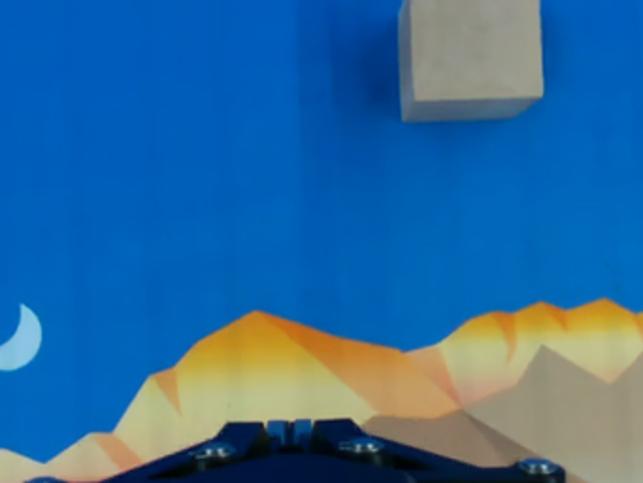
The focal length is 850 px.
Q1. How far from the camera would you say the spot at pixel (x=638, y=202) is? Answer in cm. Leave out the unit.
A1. 45.6

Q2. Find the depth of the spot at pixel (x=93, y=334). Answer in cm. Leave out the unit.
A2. 45.5

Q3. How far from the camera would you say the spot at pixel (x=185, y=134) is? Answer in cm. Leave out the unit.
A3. 45.8

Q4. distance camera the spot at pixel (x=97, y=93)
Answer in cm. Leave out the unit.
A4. 45.8

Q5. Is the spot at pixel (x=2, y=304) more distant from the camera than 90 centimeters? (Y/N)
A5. N

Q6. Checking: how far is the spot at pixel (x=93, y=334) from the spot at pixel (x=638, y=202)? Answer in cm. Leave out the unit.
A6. 29.8

